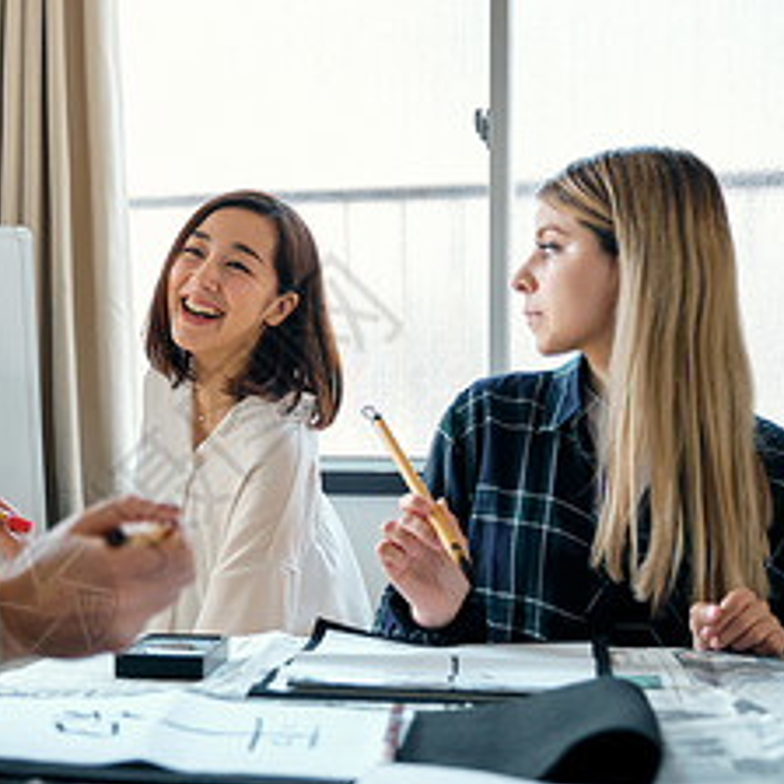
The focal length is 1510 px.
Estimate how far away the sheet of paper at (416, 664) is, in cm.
127.0
